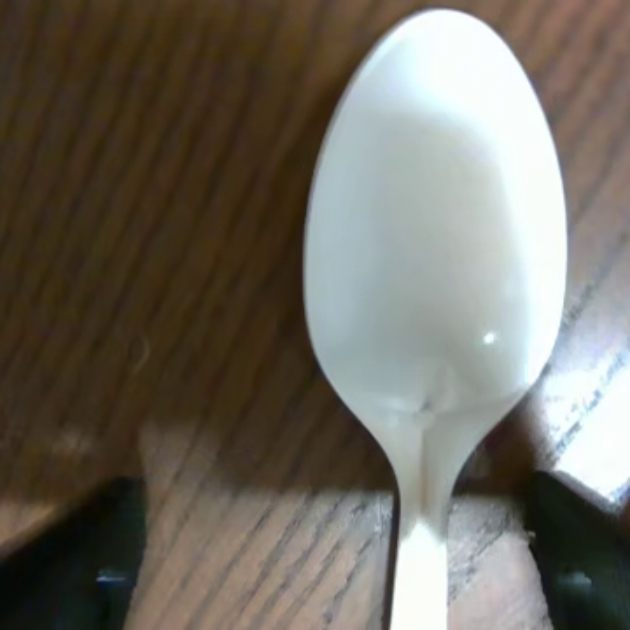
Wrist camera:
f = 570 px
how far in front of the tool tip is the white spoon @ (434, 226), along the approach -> Approx. 0.9 cm
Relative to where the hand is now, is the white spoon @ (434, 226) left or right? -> Right
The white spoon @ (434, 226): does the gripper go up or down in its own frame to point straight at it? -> Up
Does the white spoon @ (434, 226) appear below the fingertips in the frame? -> No
